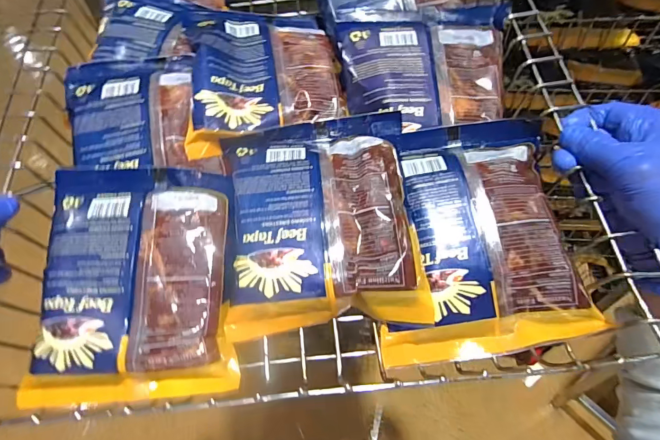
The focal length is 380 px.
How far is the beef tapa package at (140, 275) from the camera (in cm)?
26.9
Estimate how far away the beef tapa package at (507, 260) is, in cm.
26.8
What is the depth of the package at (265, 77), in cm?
33.6
